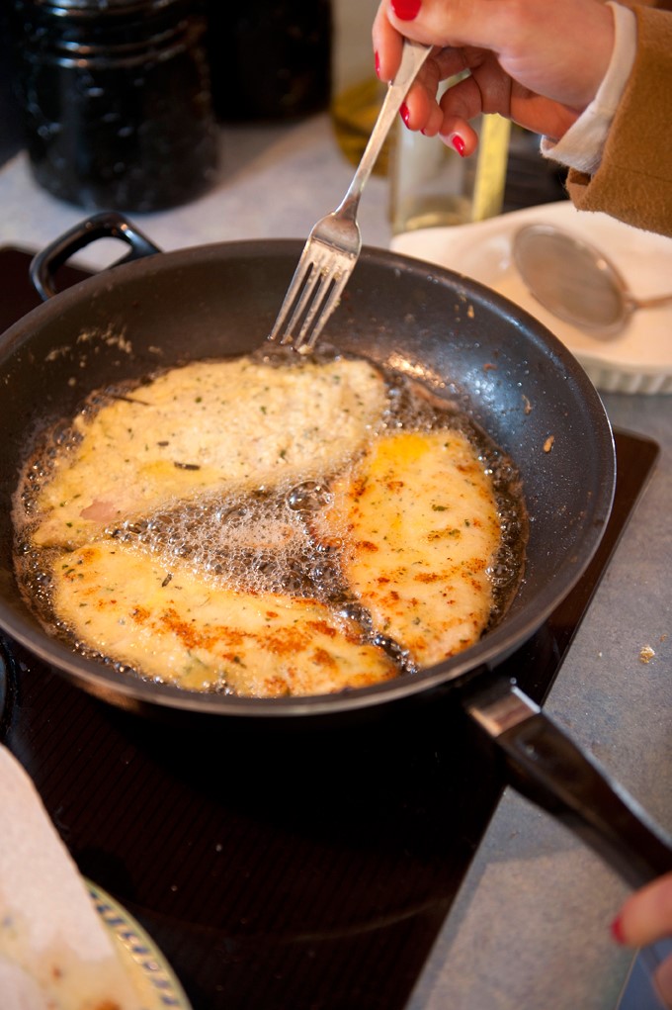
Question: the metal fork @ x=338, y=229 broader than 0.9 centimetres
Return a boolean.
Answer: true

Question: how far away is the fork handle @ x=383, y=122 from the camera in this shot
Answer: approximately 61.7 centimetres

Question: distance camera the frying pan handle @ x=82, y=240
Answer: approximately 69.7 centimetres

